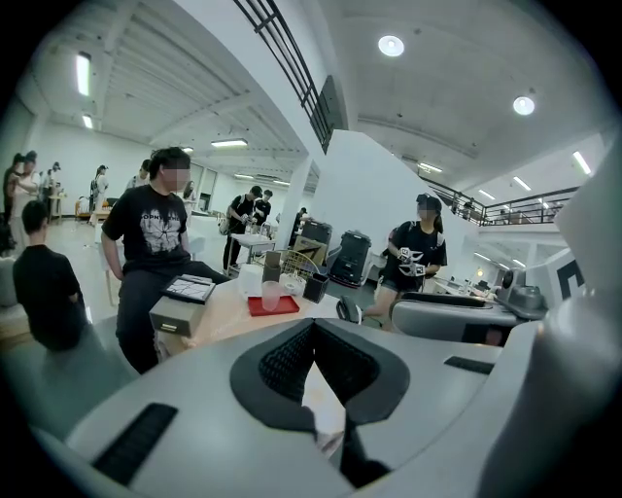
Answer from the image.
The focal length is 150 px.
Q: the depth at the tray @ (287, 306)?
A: 0.57 m
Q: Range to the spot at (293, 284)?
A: 0.73 m
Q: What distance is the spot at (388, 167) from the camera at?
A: 2.98 m
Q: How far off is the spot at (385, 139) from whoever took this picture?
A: 4.46 m
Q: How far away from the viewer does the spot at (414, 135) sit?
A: 4.01 m
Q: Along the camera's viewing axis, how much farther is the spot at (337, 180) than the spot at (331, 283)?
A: 0.62 m
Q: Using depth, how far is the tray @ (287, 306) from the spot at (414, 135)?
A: 6.87 m
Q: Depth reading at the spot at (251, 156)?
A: 3.46 m
